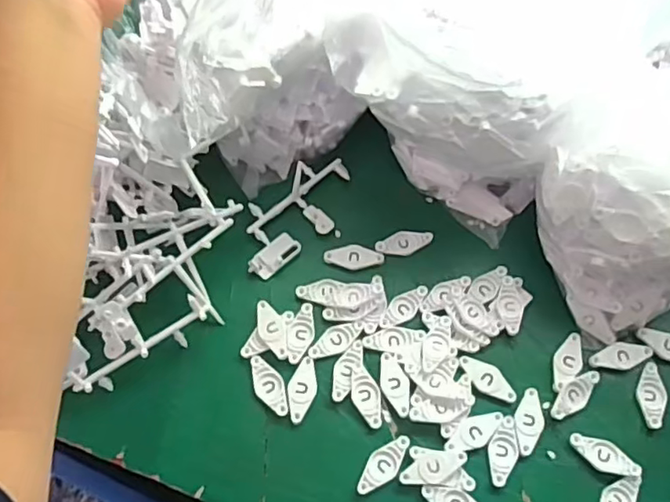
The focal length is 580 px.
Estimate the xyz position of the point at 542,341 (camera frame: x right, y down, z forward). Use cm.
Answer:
(18.2, 7.9, 50.2)

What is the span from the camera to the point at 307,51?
477 mm

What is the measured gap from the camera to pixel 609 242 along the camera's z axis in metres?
0.460

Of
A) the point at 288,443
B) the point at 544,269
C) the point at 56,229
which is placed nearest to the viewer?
the point at 56,229

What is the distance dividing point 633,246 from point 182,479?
40.0 centimetres

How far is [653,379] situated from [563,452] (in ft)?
0.338

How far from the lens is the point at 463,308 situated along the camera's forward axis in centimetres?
50.6

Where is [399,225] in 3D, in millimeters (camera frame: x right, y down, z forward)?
(62, -24, 554)

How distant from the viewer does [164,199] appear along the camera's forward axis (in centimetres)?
53.5

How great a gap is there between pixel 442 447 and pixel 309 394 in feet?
0.376

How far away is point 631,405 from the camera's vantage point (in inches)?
18.81

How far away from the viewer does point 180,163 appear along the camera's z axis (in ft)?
1.635

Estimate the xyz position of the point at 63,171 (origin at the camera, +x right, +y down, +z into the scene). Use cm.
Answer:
(-13.8, -4.0, 30.2)

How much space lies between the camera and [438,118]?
0.458 metres

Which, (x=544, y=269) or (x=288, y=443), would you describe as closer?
(x=288, y=443)

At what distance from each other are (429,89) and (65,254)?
0.282m

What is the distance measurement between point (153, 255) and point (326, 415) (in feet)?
0.643

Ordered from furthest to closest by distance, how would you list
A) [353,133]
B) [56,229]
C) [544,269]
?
[353,133] > [544,269] > [56,229]

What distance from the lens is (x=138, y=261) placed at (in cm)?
48.3

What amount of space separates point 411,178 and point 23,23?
359mm

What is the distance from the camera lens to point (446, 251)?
54.0 centimetres

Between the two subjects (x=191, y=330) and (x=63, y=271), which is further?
(x=191, y=330)

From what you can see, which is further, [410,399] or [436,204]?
[436,204]
